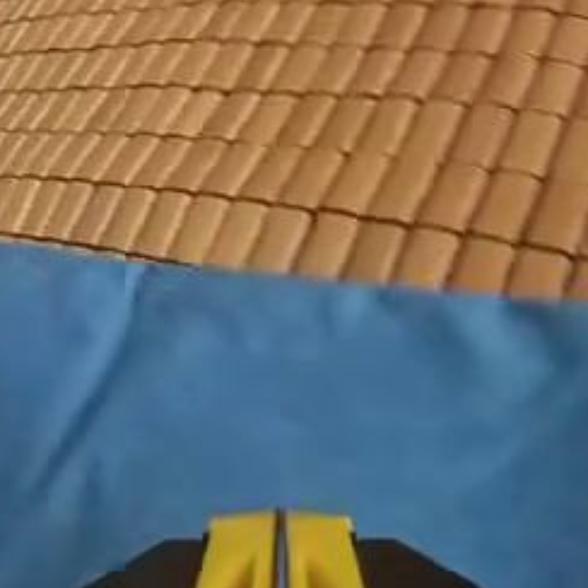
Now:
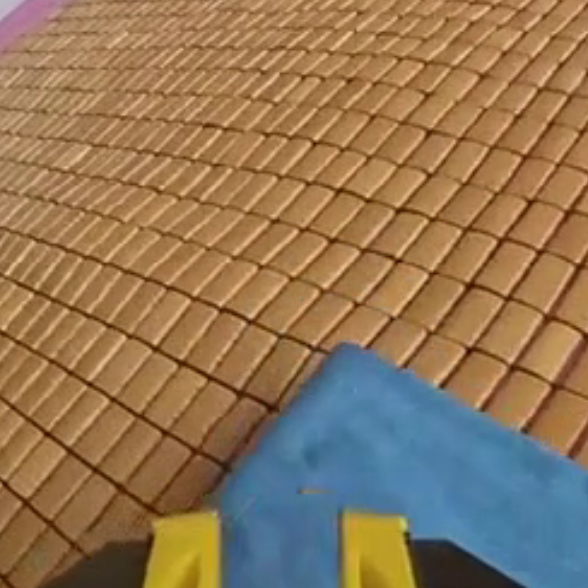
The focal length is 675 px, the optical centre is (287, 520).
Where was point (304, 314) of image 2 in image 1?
[17, 160]
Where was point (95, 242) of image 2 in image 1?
out of view
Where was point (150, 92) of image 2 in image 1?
out of view
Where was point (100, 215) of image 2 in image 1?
out of view
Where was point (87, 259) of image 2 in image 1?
out of view
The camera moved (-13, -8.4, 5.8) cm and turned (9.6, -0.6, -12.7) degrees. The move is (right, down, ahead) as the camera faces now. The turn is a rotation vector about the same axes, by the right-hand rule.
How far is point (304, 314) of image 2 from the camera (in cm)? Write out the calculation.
Same point in image 1: (17, 160)
Lens distortion: too large to triangulate
Depth by eye ≈ 35.6 cm
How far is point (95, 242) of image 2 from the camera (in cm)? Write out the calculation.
Same point in image 1: out of view, so can't triangulate
Depth by eye ≈ 44.9 cm
